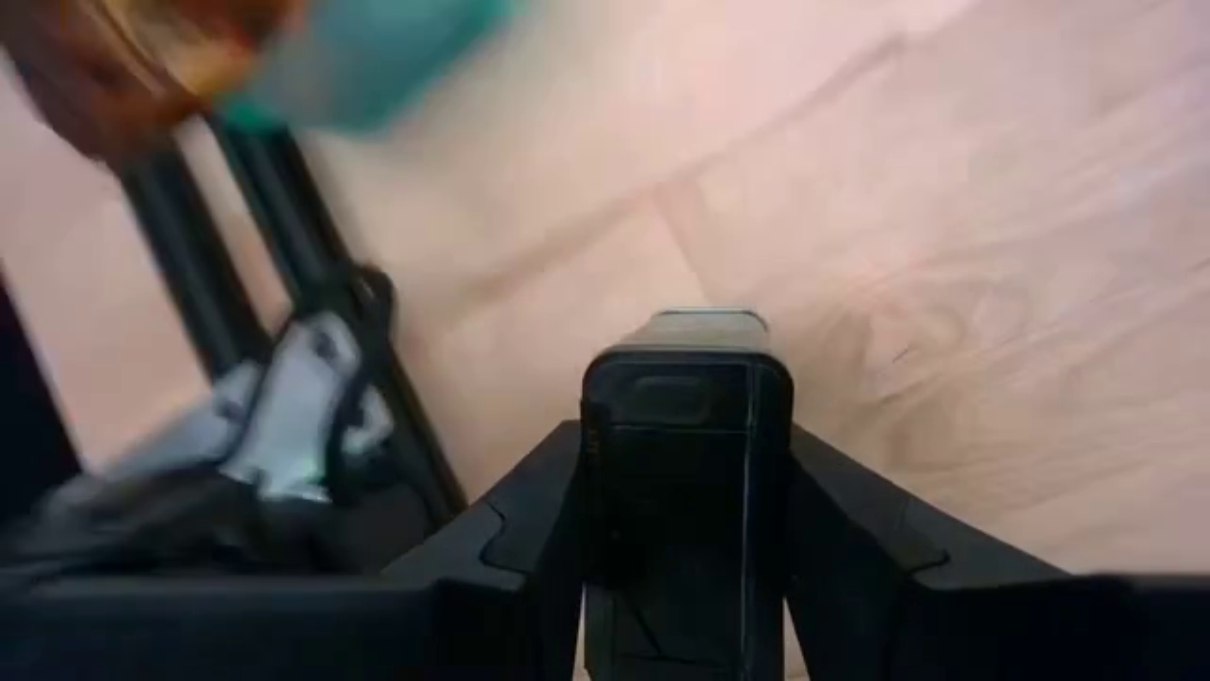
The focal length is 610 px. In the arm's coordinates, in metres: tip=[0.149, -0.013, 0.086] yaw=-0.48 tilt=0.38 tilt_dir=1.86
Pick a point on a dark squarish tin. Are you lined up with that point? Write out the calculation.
Dark squarish tin: at (683, 471)
Where the gripper would land: (666, 452)
Error right in the picture ≈ 0.007 m
Error up in the picture ≈ 0.002 m
Picture right, in the arm's axes = (cos(yaw), sin(yaw)) = (cos(-0.48), sin(-0.48)) = (0.887, -0.462)
Picture up, in the arm's axes = (-sin(yaw), cos(yaw)) = (0.462, 0.887)
Move = error right * picture right + error up * picture up = 0.007 * (0.887, -0.462) + 0.002 * (0.462, 0.887) = (0.007, -0.001) m
Goal = tip + move = (0.149, -0.013) + (0.007, -0.001) = (0.156, -0.014) m
Length of the move = sqrt(0.007^2 + (-0.001)^2) = 0.007 m
Lined up (within 0.02 m)? 0.007 < 0.02, so yes
